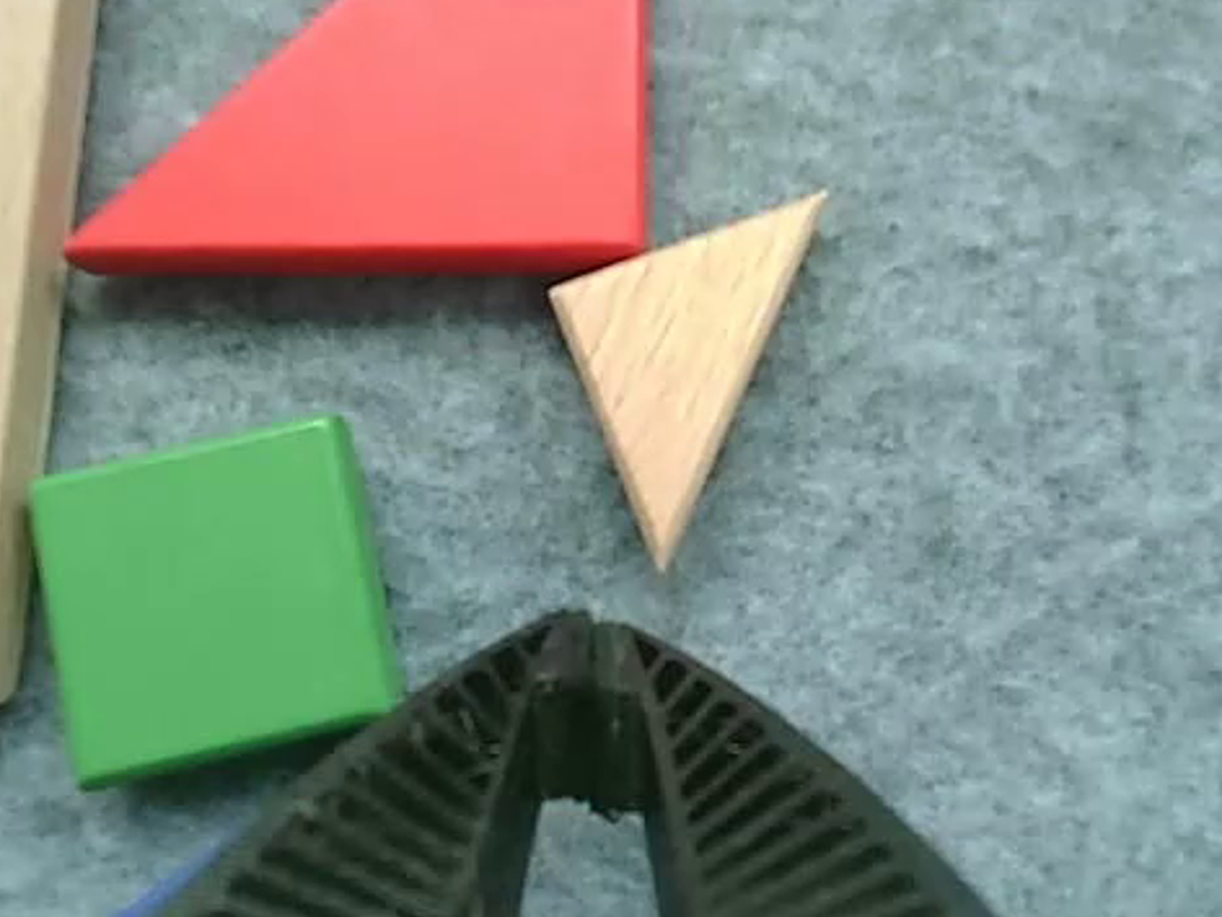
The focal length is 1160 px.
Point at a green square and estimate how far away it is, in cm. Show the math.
Pixel: (211, 589)
Endpoints: (51, 637), (379, 565)
Size in pixels = √((379 - 51)² + (637 - 565)²) = 336 px
Physical size ≈ 3.6 cm
Depth = focal length · physical size / size in pixels = 1160 · 3.6 / 336 = 12.4 cm
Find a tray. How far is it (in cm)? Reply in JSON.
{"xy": [11, 265], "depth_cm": 13.4}
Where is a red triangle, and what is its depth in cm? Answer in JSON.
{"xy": [451, 99], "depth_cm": 13.7}
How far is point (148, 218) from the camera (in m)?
0.134
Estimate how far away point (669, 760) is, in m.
0.100
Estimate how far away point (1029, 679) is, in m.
0.136
